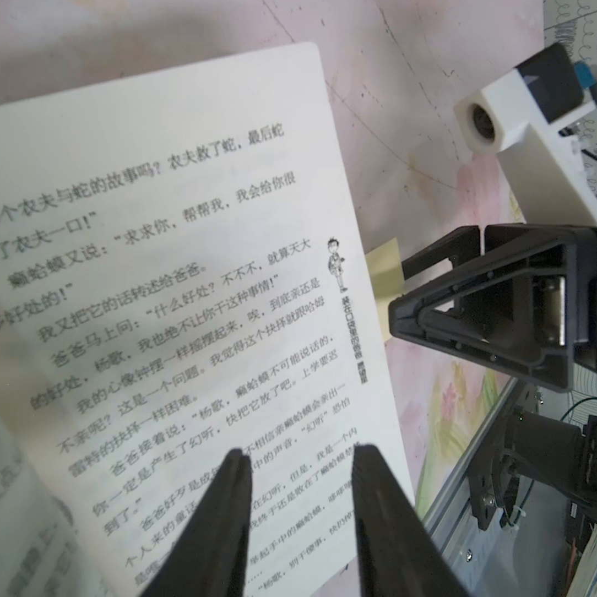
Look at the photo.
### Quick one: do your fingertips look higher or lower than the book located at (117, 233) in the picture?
Lower.

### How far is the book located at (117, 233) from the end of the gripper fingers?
8.1 centimetres.

